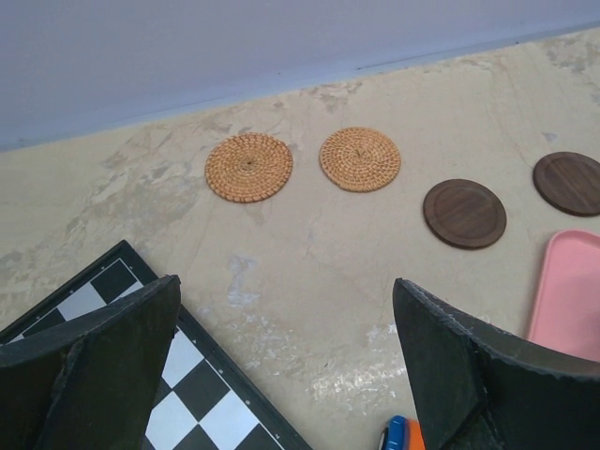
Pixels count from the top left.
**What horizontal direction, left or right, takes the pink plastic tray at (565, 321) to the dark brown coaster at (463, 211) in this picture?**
Left.

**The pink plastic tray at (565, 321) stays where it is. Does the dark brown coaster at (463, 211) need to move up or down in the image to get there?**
Down.

